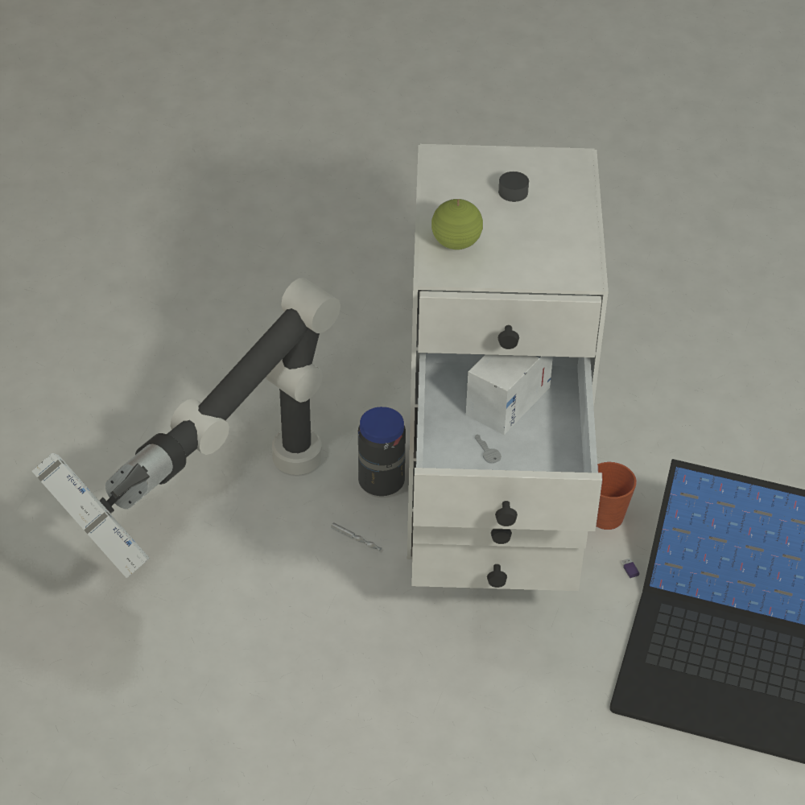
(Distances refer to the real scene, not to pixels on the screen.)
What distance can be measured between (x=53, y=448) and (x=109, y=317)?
0.31 metres

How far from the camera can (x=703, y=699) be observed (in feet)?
8.07

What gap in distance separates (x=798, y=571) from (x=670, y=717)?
290 mm

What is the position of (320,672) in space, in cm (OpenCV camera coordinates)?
(-11.4, 37.8, 249.9)

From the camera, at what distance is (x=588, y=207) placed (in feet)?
7.82

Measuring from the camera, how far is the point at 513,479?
2.19m

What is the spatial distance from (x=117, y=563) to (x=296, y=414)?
0.41 meters

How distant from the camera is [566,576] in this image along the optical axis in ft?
8.01

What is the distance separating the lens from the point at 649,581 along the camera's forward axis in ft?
8.50

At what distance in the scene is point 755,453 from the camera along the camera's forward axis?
9.214 feet

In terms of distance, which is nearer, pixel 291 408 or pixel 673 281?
pixel 291 408

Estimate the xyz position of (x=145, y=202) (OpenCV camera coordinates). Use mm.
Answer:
(-466, -362, 3232)

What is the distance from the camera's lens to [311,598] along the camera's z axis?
2.59 m

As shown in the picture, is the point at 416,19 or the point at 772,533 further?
the point at 416,19

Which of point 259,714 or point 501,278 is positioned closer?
point 501,278

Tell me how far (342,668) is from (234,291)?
82.0cm

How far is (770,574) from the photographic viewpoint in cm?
254.5
